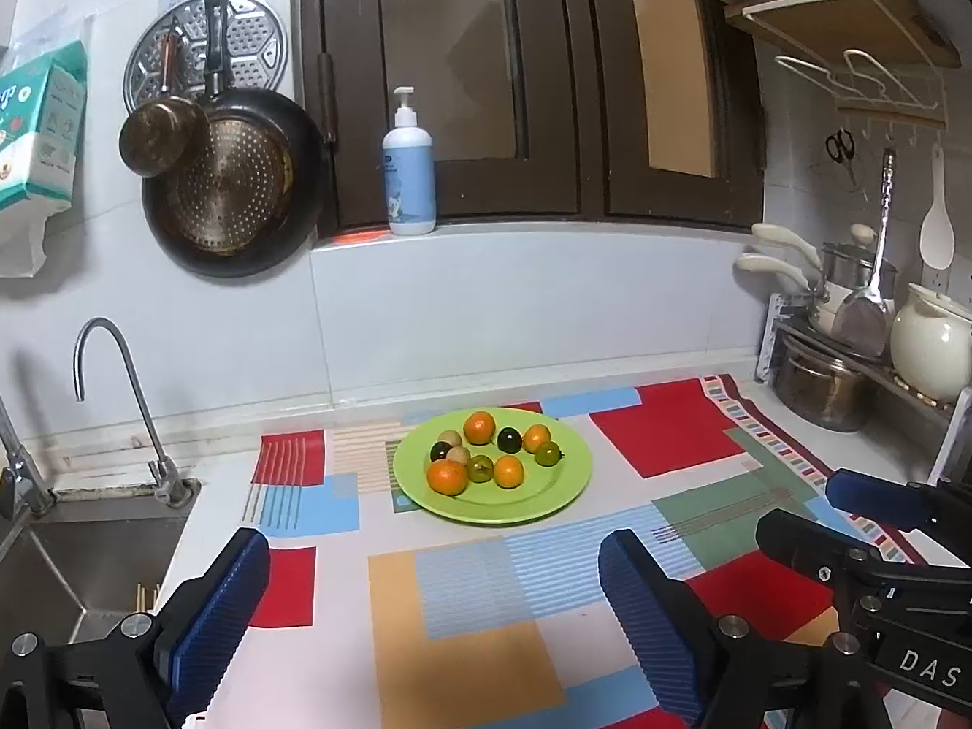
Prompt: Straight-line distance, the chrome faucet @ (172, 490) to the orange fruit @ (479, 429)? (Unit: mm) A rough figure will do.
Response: 389 millimetres.

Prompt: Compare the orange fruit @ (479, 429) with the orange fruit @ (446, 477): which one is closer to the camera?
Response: The orange fruit @ (446, 477).

